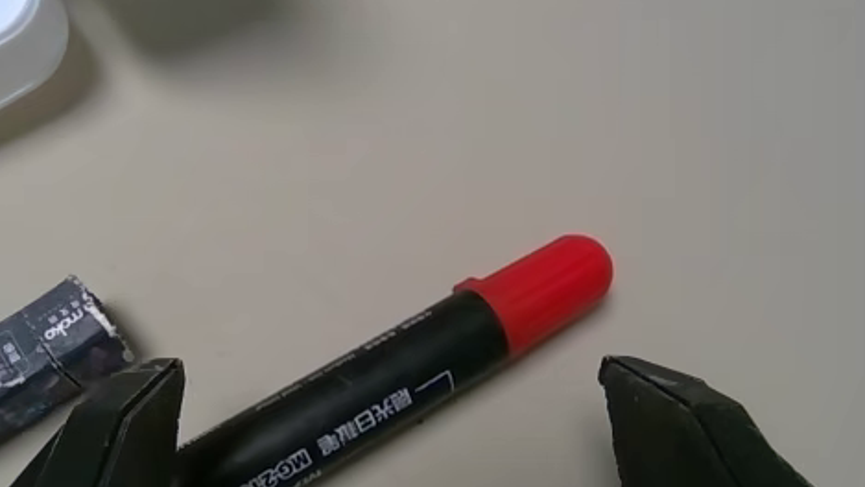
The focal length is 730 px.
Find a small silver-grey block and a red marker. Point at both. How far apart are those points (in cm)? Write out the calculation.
Small silver-grey block: at (6, 371), depth ≈ 13.9 cm
Red marker: at (356, 408), depth ≈ 14.3 cm
Difference in the image plane ≈ 6.8 cm
Depth difference = 14.3 - 13.9 = 0.4 cm
Straight-line distance = √(difference in the image plane² + depth difference²) = √(6.8² + 0.4²) = 6.8 cm
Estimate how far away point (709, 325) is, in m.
0.17
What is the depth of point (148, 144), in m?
0.17
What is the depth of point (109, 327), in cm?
14.4
